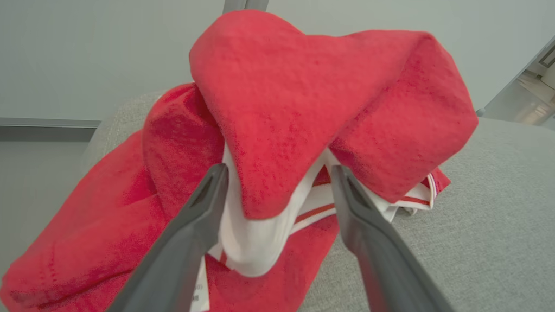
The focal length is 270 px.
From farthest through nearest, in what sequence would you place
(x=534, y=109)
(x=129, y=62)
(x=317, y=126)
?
(x=534, y=109) → (x=129, y=62) → (x=317, y=126)

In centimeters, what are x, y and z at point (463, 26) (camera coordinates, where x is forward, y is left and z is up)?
(67.3, -47.8, 33.4)

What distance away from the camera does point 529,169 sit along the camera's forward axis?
0.36 meters

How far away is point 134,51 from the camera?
465 mm

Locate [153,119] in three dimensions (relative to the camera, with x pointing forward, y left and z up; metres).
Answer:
(0.133, 0.063, 0.018)

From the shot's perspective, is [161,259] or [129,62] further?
[129,62]

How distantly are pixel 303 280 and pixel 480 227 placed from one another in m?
0.18

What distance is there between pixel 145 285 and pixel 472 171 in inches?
13.77

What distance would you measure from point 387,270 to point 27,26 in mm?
569

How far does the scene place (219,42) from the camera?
0.411 ft

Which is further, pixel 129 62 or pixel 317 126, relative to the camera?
pixel 129 62

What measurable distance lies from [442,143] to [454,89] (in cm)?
3.6

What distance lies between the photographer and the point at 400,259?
2.65 inches

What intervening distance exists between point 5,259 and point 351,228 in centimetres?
55.2

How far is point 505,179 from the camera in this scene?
1.029 ft

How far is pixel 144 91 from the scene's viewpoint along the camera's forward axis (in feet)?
1.73

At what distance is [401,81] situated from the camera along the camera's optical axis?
14.4cm

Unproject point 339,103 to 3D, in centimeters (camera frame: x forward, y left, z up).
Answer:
(11.3, -2.6, 2.2)

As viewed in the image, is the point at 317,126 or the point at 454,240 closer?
the point at 317,126

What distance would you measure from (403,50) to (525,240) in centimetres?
23.0

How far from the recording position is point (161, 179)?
138 mm

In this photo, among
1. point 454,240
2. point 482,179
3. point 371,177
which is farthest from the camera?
point 482,179

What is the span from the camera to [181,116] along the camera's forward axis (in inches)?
5.09
